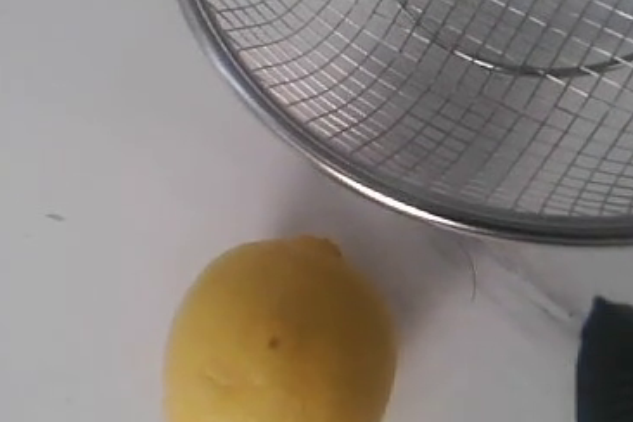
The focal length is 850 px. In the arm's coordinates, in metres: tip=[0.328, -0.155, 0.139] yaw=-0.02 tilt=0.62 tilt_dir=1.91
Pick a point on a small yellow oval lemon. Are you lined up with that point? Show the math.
Small yellow oval lemon: pixel (281, 374)
Where the gripper would land if it went straight down: (347, 351)
Gap right in the picture ≈ -0.014 m
Gap up in the picture ≈ -0.005 m
Picture right, in the arm's axes = (cos(yaw), sin(yaw)) = (cos(-0.02), sin(-0.02)) = (1.000, -0.020)
Picture up, in the arm's axes = (-sin(yaw), cos(yaw)) = (0.020, 1.000)
Move = gap right × picture right + gap up × picture up = -0.014 × (1.000, -0.020) + (-0.005) × (0.020, 1.000) = (-0.014, -0.005) m
New position = tip + move = (0.328, -0.155) + (-0.014, -0.005) = (0.314, -0.160) m
Distance to move = √((-0.014)² + (-0.005)²) = 0.015 m
Lined up (within 0.02 m)? 0.015 < 0.02, so yes
